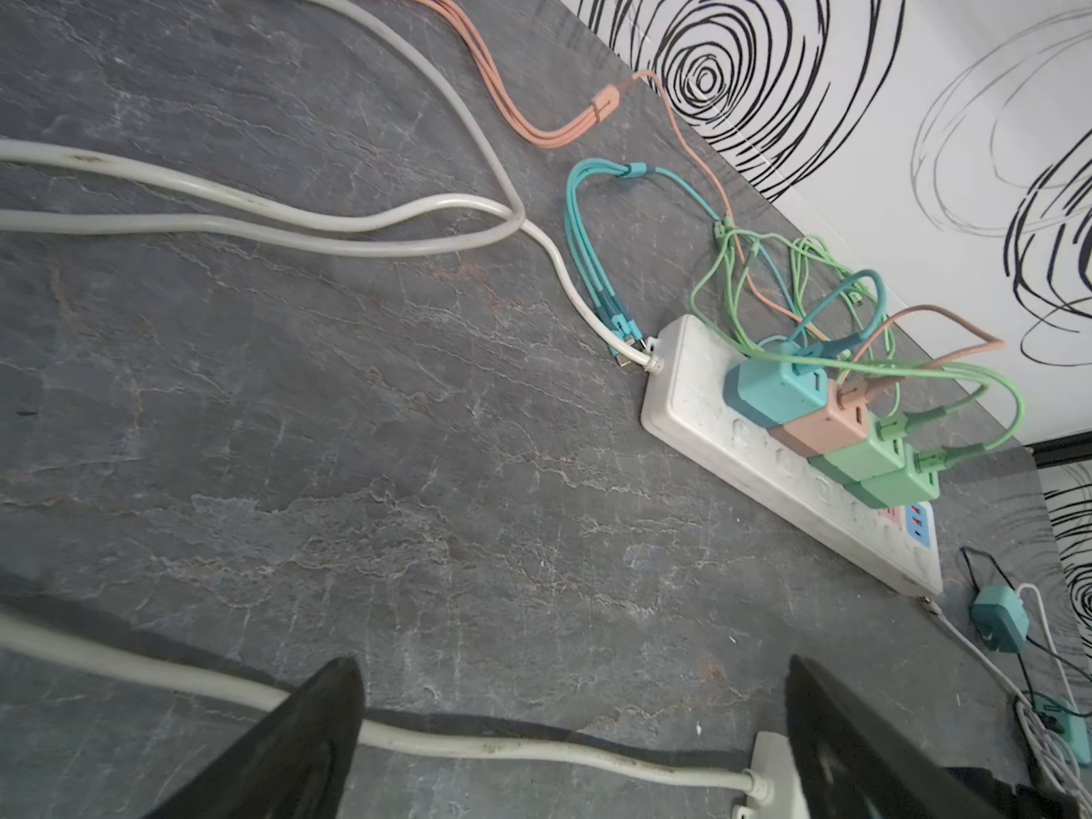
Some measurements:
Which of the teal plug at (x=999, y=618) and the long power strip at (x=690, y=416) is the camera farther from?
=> I think the teal plug.
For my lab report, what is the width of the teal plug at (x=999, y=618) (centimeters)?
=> It's about 4.7 cm across.
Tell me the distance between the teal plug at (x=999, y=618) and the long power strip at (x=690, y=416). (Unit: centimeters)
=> Roughly 40.6 cm.
